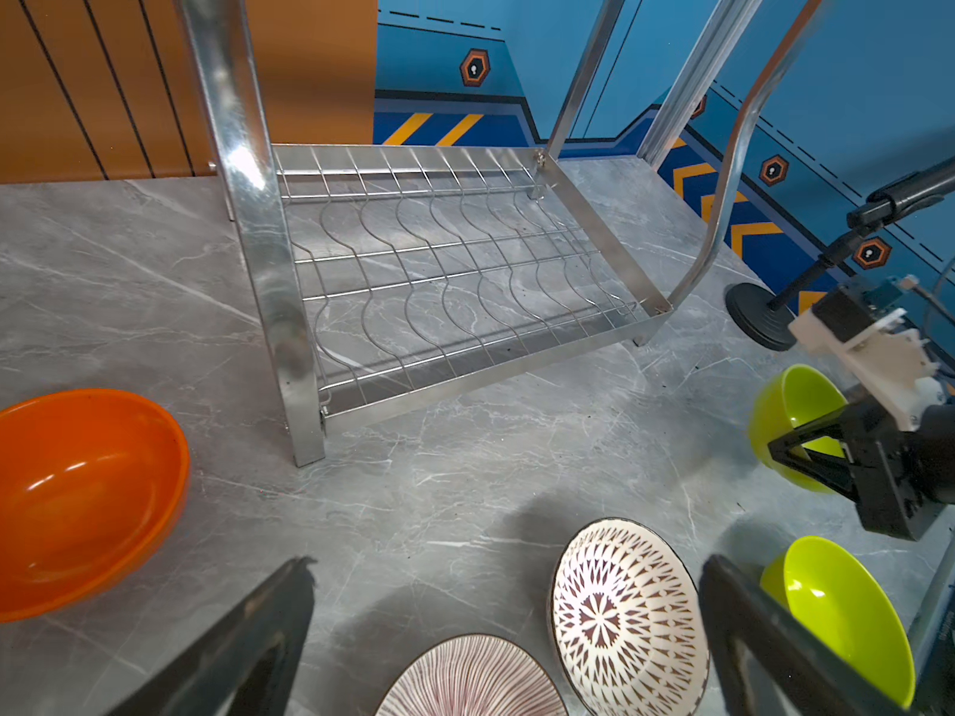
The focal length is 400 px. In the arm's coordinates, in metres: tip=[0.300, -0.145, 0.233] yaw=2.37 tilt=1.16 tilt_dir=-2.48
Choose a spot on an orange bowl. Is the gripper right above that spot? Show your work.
Orange bowl: pixel (59, 495)
Where the gripper would land: (405, 650)
Offset right in the image ≈ -0.206 m
Offset up in the image ≈ 0.063 m
Image right, in the arm's axes = (cos(yaw), sin(yaw)) = (cos(2.37), sin(2.37)) = (-0.717, 0.697)
Image up, in the arm's axes = (-sin(yaw), cos(yaw)) = (-0.697, -0.717)
Move = offset right * image right + offset up * image up = -0.206 * (-0.717, 0.697) + 0.063 * (-0.697, -0.717) = (0.104, -0.189) m
Goal = tip + move = (0.300, -0.145) + (0.104, -0.189) = (0.404, -0.334) m
Distance to move = sqrt(0.104^2 + (-0.189)^2) = 0.216 m
Lined up (within 0.02 m)? 0.216 >= 0.02, so no
